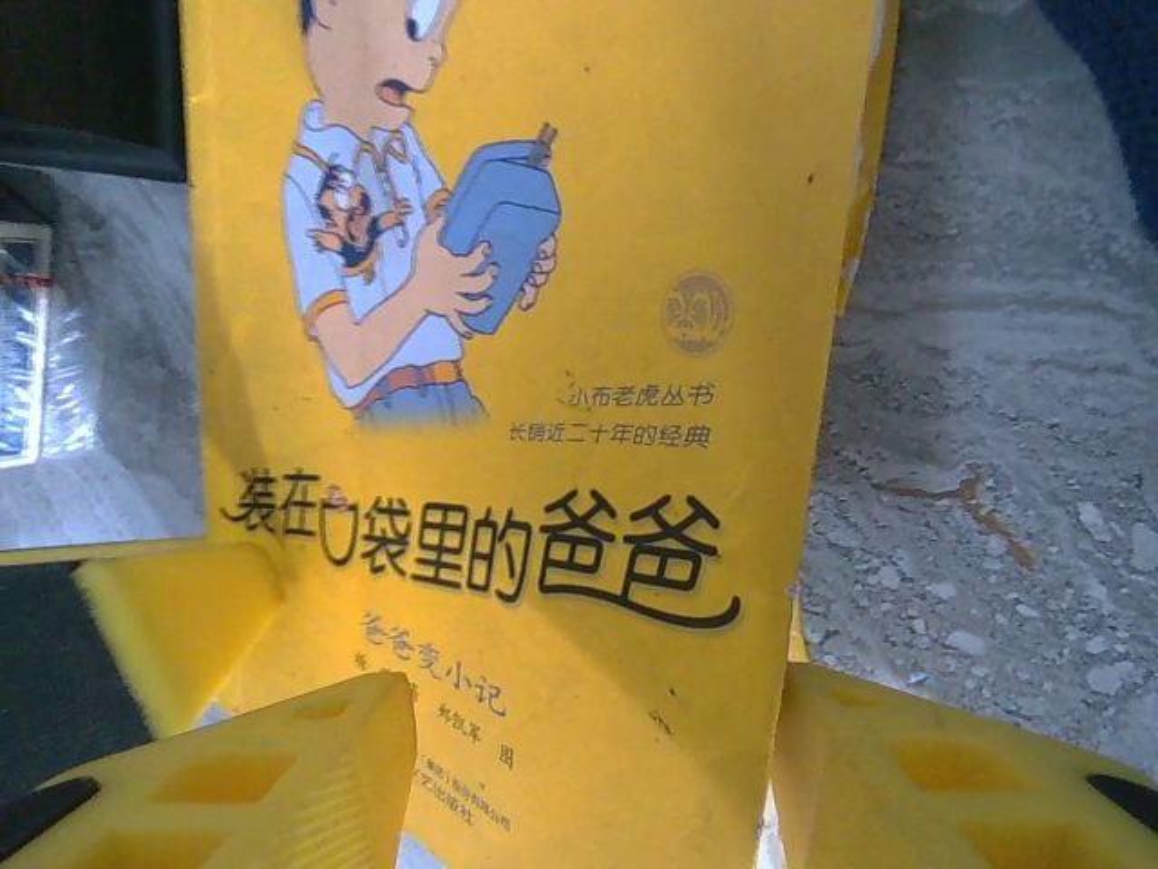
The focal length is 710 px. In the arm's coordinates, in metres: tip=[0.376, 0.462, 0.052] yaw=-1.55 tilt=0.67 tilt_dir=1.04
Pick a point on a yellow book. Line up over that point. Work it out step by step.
Yellow book: pixel (520, 243)
Going straight down, the gripper lands at: (630, 673)
Error right in the image ≈ -0.019 m
Error up in the image ≈ 0.062 m
Image right, in the arm's axes = (cos(yaw), sin(yaw)) = (cos(-1.55), sin(-1.55)) = (0.021, -1.000)
Image up, in the arm's axes = (-sin(yaw), cos(yaw)) = (1.000, 0.021)
Move = error right × image right + error up × image up = -0.019 × (0.021, -1.000) + 0.062 × (1.000, 0.021) = (0.062, 0.020) m
New position = tip + move = (0.376, 0.462) + (0.062, 0.020) = (0.438, 0.482) m
Distance to move = √(0.062² + 0.020²) = 0.065 m
Lined up to begin with (within 0.02 m)? 0.065 ≥ 0.02, so no
